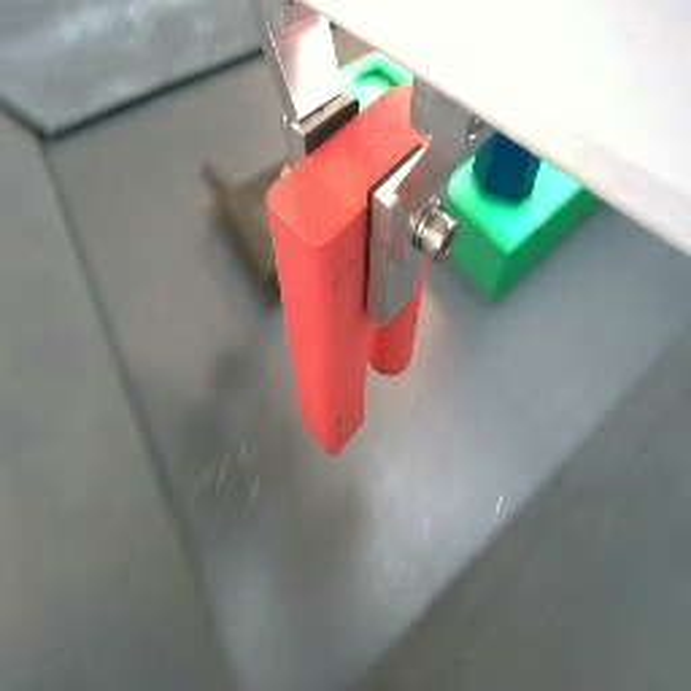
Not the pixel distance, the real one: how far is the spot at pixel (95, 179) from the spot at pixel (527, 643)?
About 472 mm
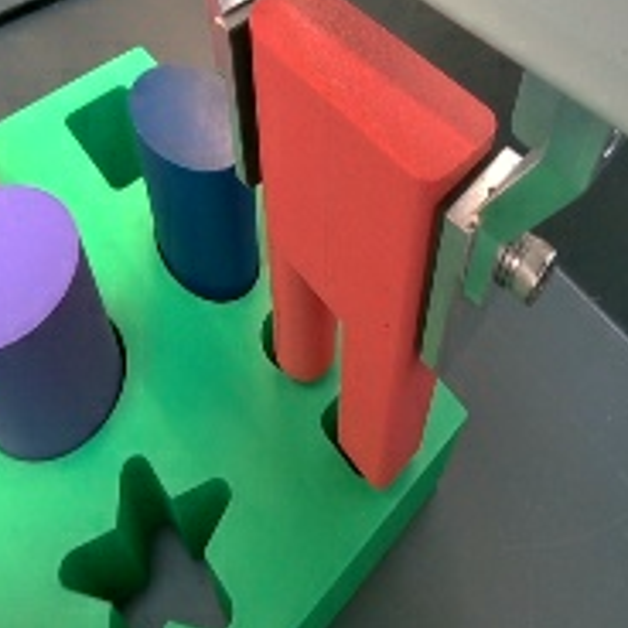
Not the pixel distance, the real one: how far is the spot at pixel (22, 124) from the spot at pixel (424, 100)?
About 225 mm
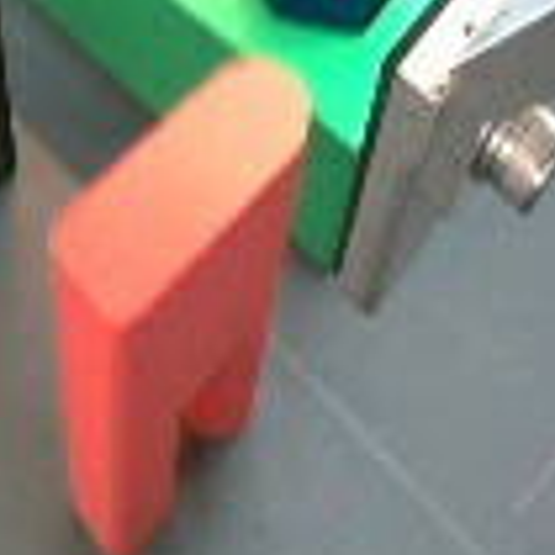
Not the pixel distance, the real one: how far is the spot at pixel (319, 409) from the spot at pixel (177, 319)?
About 105 mm
